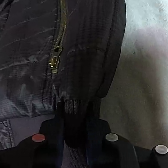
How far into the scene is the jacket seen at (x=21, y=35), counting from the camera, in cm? Approximately 23 cm.
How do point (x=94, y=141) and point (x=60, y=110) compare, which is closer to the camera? Point (x=94, y=141).
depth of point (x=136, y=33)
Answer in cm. Approximately 16 cm.
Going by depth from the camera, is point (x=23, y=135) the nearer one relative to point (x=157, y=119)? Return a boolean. False
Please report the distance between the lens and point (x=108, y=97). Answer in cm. Approximately 16 cm.
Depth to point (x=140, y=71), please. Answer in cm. Approximately 15 cm.
